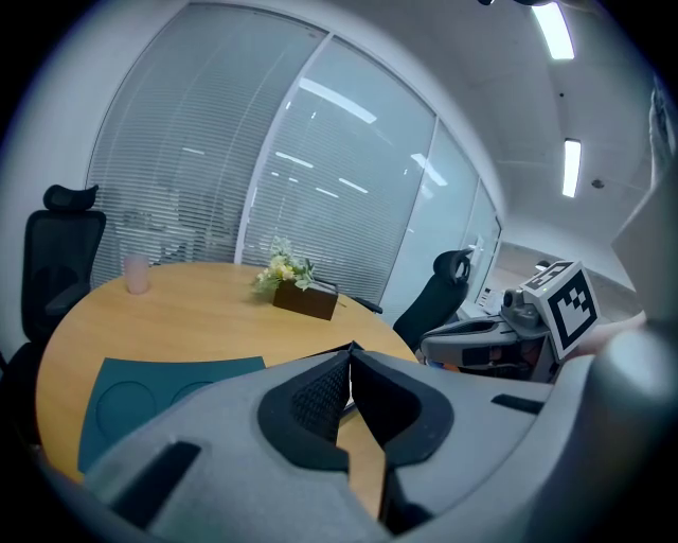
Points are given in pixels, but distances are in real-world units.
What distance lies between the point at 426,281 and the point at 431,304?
98.4 cm

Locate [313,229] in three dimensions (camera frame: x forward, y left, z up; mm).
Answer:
(894, 167, 244)

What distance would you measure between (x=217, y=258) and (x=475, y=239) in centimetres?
286.9

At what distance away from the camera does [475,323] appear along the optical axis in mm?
174

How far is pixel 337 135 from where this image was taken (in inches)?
29.80

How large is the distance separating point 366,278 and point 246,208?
896mm

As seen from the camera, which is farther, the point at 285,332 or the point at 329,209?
the point at 329,209

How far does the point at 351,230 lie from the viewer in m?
1.003

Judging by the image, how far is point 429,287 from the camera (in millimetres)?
808

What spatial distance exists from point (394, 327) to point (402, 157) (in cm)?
120.0

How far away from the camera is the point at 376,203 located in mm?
1017

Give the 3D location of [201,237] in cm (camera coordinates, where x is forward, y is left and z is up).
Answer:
(64.1, 70.1, 17.5)

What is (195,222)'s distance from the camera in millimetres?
604

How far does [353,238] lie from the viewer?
1029mm

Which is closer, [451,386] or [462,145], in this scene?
[451,386]

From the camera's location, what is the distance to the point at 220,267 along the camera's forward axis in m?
0.625

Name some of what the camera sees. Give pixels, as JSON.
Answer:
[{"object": "teal lid", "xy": [138, 387]}]

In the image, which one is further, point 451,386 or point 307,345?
point 307,345
